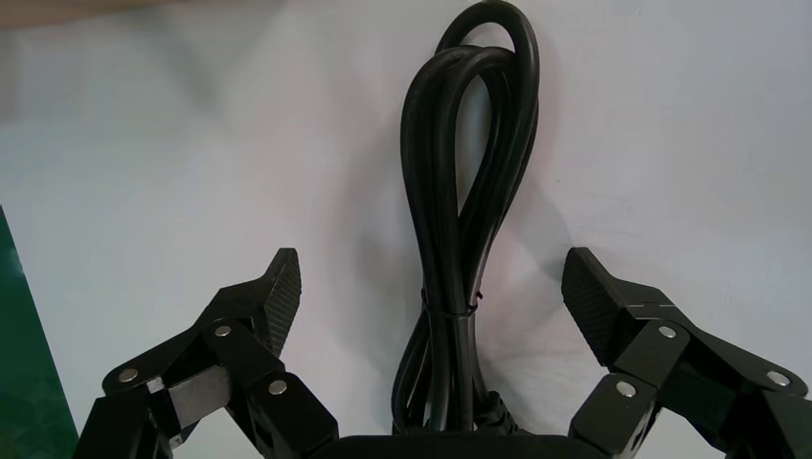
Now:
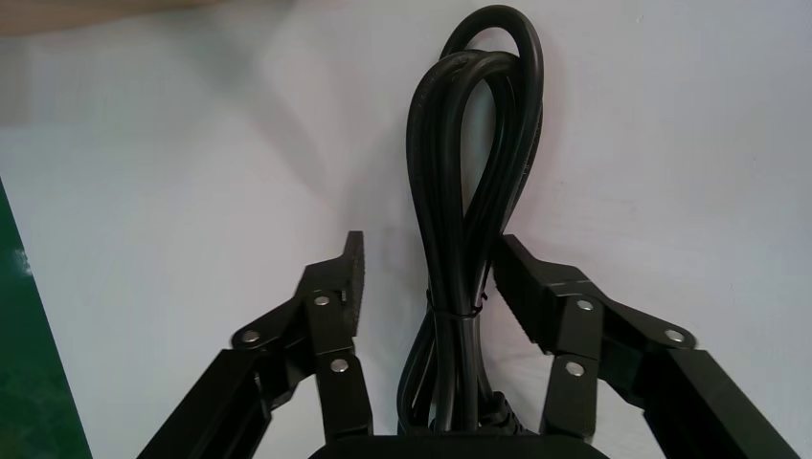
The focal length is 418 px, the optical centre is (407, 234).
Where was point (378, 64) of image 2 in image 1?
[372, 60]
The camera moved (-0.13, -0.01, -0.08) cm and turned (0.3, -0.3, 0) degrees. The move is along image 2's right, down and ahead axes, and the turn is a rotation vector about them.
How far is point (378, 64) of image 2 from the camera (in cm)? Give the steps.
Same point in image 1: (372, 60)
Lens distortion: small
Corrected for the turn = (372, 60) rotated by (-0.3, 0.3, 0) degrees = (374, 63)
Disparity in x = 374 − 378 = -4 px, too small to triangulate
Depth by eye ≈ 16.7 cm
